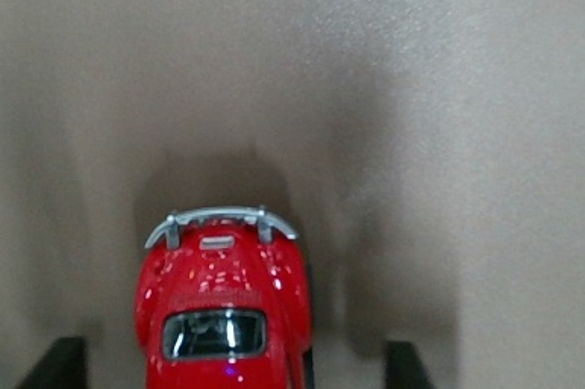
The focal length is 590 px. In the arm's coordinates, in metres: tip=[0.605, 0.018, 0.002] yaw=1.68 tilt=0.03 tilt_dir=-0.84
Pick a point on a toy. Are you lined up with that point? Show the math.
Toy: pixel (223, 321)
Spot straight below the gripper: (241, 362)
Offset right in the image: about -0.001 m
Offset up in the image: about 0.025 m
Image right, in the arm's axes = (cos(yaw), sin(yaw)) = (cos(1.68), sin(1.68)) = (-0.109, 0.994)
Image up, in the arm's axes = (-sin(yaw), cos(yaw)) = (-0.994, -0.109)
Move = offset right * image right + offset up * image up = -0.001 * (-0.109, 0.994) + 0.025 * (-0.994, -0.109) = (-0.025, -0.004) m
Target = tip + move = (0.605, 0.018) + (-0.025, -0.004) = (0.580, 0.014) m
Distance to move = sqrt((-0.025)^2 + (-0.004)^2) = 0.025 m
Lined up (within 0.02 m)? 0.025 >= 0.02, so no
